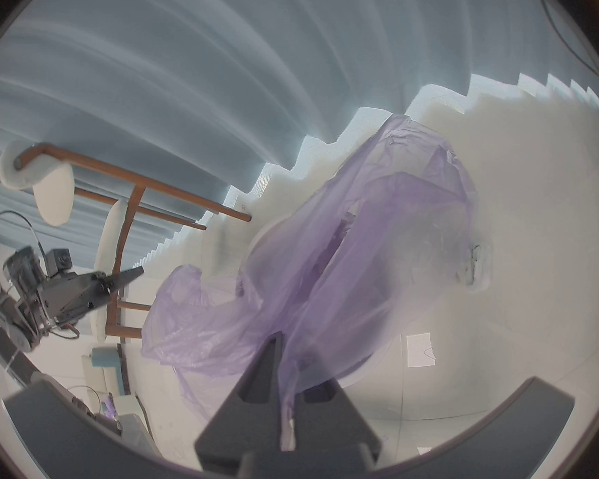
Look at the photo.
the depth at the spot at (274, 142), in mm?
463 mm.
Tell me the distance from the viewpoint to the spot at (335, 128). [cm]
About 45.2 cm from the camera.
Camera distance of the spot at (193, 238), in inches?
Estimated at 33.8 in.
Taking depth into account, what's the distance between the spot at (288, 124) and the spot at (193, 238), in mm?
Looks like 750 mm.
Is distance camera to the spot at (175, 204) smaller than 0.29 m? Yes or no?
No.
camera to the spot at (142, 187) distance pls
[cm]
It's 34.4 cm away.
